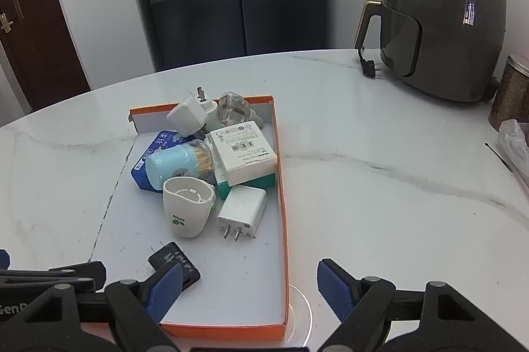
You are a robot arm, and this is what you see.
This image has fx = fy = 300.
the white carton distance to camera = 334 millimetres
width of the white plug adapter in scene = 43 millimetres
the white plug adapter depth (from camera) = 315 millimetres
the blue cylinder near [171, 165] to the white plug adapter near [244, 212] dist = 92 millimetres
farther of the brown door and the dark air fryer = the brown door
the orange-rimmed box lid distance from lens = 291 millimetres
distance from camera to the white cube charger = 369 millimetres
